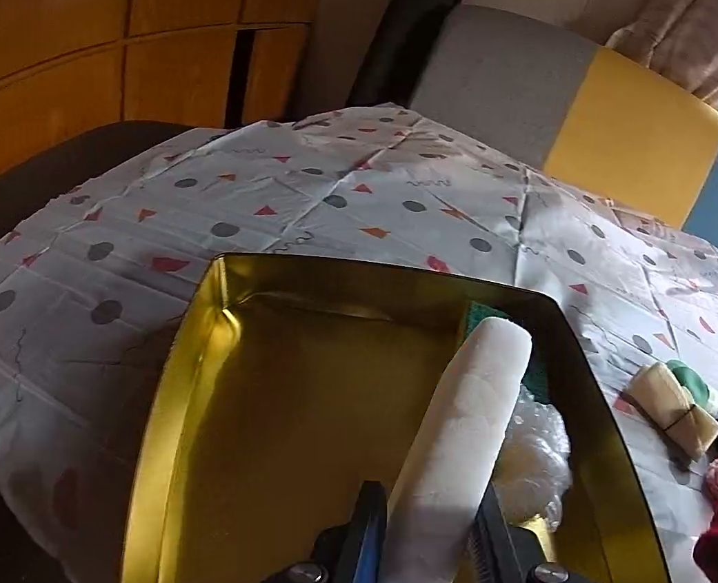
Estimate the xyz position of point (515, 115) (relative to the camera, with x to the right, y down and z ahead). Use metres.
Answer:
(0.357, -0.449, 0.931)

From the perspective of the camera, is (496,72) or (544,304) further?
(496,72)

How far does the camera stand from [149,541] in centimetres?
16.3

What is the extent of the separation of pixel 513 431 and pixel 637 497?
0.294 ft

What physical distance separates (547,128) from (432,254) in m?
0.697

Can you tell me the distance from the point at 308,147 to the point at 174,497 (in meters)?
0.560

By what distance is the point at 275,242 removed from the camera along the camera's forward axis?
417 millimetres

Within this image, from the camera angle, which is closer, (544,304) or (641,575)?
(641,575)

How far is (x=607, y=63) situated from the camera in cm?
80.4

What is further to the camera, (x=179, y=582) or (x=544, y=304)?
(x=544, y=304)

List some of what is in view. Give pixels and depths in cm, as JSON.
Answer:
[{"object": "spotted plastic tablecloth", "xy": [367, 202], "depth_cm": 51.6}, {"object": "gold tray", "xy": [187, 451], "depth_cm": 23.0}, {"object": "white foam sponge", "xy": [460, 444], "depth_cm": 10.4}]

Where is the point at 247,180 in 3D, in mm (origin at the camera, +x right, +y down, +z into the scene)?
(-144, -146, 523)

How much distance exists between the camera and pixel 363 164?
60.6 centimetres

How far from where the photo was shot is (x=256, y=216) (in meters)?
0.453

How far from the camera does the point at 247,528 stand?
19.8 cm

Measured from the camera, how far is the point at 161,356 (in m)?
0.286

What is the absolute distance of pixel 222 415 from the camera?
254mm

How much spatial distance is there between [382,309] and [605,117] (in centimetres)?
87.0
